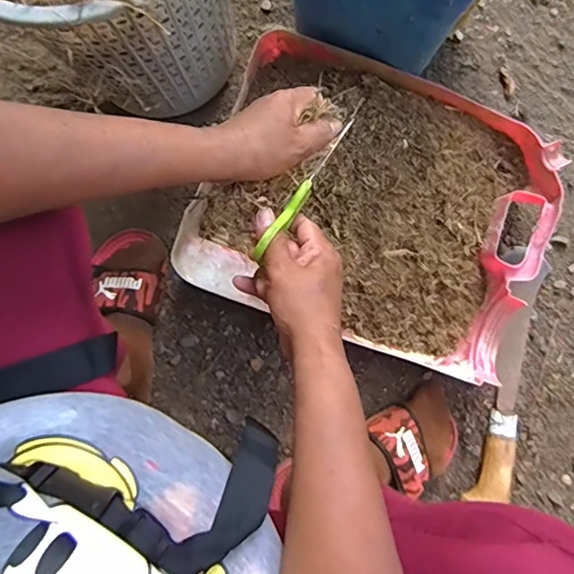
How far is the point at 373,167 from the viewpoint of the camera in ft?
2.08

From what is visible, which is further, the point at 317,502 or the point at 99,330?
the point at 99,330

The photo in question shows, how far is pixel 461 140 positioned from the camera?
652 mm

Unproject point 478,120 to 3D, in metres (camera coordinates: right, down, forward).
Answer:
(0.258, -0.224, 0.661)

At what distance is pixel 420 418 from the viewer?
2.171ft

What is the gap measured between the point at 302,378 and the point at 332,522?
9.7 centimetres

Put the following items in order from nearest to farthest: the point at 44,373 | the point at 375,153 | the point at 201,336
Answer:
the point at 44,373 < the point at 375,153 < the point at 201,336

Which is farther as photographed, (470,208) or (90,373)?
(470,208)

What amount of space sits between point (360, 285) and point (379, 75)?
27.7cm

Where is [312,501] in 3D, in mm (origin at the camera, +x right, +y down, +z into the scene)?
(18, 136, 350)

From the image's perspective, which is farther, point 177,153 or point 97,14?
point 97,14

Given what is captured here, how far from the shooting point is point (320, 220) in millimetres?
644

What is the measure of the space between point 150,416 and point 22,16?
370 millimetres

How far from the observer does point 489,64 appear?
740 mm

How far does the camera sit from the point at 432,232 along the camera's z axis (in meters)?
0.65

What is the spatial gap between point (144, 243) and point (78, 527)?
50.9 cm

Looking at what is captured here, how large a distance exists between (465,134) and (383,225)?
0.17 meters

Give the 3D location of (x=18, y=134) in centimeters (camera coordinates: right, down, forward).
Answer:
(-15.5, -8.9, 30.0)

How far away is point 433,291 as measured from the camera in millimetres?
658

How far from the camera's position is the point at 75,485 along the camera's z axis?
325mm

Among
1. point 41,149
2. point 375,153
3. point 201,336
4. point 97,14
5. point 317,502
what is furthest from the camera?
point 201,336

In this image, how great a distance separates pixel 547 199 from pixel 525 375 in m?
0.24

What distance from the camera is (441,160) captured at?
641 millimetres
